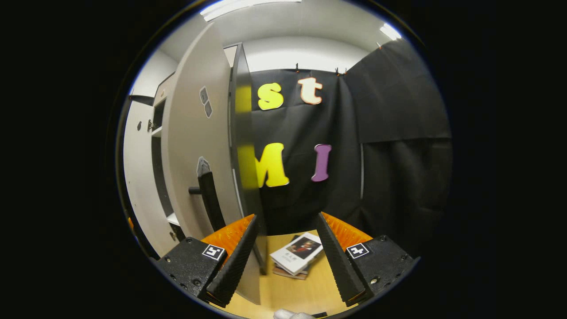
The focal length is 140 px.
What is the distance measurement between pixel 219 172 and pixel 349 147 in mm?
862

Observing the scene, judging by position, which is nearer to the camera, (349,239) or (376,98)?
(349,239)

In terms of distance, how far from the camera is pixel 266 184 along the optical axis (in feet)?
2.822

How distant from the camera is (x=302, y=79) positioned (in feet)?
2.442

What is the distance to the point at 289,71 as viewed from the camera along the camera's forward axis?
72.7cm

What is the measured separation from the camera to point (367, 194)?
0.864m

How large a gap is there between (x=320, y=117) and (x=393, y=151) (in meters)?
0.548

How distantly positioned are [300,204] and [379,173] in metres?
0.615

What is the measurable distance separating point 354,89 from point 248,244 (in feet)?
3.735

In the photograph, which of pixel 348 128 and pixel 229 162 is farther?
pixel 348 128

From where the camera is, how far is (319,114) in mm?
810

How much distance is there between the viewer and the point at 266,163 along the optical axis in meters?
0.836

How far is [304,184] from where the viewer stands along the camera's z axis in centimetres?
88.7

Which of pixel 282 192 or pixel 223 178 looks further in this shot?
pixel 282 192

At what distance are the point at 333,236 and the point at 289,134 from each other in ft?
2.593

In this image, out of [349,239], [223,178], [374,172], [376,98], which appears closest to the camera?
[349,239]

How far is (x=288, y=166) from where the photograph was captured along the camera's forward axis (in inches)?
33.56

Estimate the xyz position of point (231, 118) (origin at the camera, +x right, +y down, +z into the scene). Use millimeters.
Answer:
(-141, -156, 314)

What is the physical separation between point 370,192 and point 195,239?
1.056 metres

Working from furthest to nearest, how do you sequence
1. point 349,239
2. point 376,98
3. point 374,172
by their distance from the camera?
point 374,172 > point 376,98 > point 349,239

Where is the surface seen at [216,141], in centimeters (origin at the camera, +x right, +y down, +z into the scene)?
(-14.3, -6.9, 25.1)

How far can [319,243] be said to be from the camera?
1.634ft

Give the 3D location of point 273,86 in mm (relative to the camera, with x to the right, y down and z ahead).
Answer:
(-75, -664, 749)
